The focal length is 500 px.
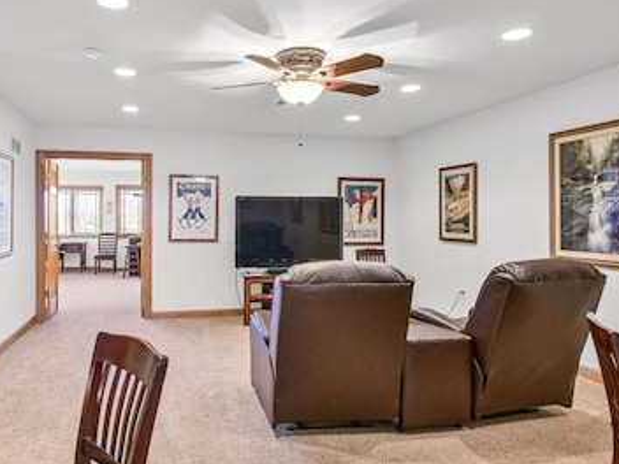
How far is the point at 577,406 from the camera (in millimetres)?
3762

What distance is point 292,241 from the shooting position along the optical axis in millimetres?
6343

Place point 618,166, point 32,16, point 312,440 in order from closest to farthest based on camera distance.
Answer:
point 32,16, point 312,440, point 618,166

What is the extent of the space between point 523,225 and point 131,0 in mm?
4073

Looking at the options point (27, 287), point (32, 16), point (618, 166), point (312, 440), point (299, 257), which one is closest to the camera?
point (32, 16)

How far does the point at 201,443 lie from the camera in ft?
9.42

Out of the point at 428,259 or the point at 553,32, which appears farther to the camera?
the point at 428,259

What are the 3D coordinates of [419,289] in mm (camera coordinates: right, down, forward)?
(1371, 720, 6831)

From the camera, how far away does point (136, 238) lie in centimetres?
1028

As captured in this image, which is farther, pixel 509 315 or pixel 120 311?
pixel 120 311

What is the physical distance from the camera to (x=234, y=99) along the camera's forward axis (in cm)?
459

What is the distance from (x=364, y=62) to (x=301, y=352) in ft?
5.67

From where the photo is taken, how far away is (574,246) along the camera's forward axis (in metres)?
4.46

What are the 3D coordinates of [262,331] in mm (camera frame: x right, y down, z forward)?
(-321, 632, 3242)

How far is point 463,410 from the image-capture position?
324cm

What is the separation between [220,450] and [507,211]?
12.2ft

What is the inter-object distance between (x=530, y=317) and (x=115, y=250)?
957 cm

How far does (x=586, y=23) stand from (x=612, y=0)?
32 centimetres

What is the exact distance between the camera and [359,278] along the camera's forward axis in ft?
9.31

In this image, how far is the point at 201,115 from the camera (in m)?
5.24

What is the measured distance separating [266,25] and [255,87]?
1.40m

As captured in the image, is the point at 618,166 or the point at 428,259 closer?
the point at 618,166

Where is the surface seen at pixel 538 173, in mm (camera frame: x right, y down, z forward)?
(2028, -554, 4831)
